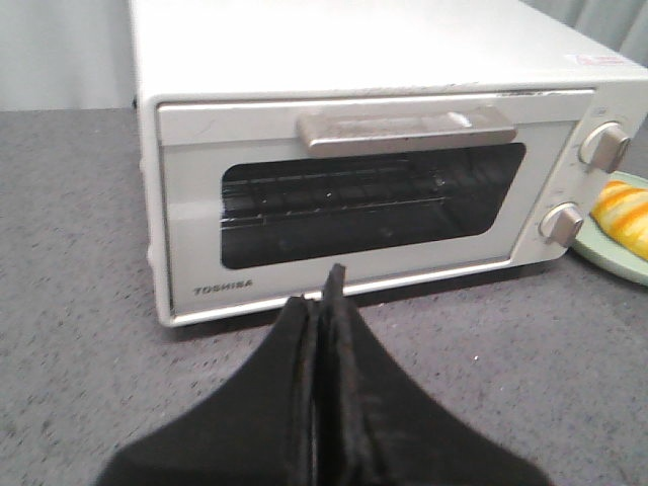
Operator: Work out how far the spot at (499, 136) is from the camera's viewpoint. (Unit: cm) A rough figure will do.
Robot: around 30 cm
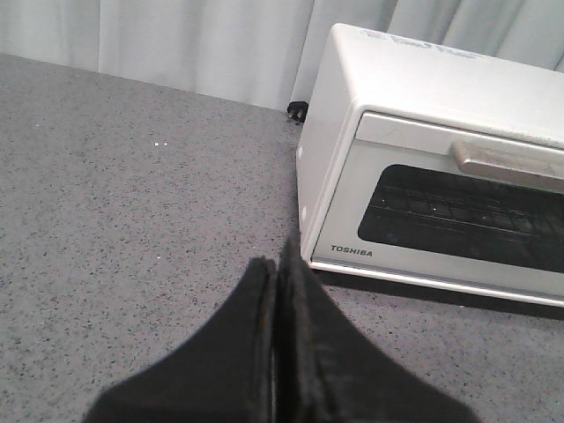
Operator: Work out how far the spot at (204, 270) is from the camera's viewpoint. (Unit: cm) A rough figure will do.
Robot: around 42 cm
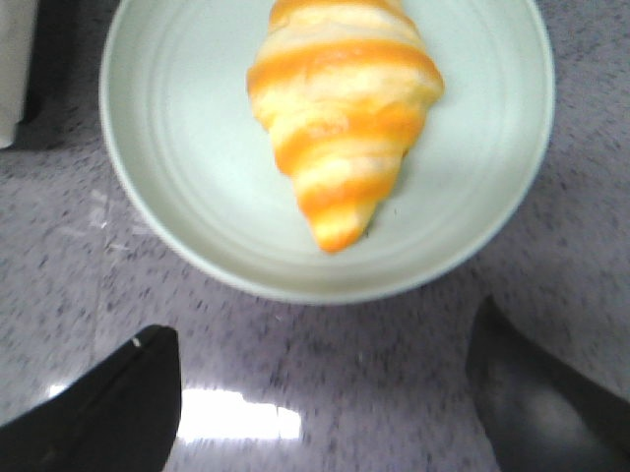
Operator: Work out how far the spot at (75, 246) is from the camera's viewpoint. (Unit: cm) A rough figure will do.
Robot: around 23 cm
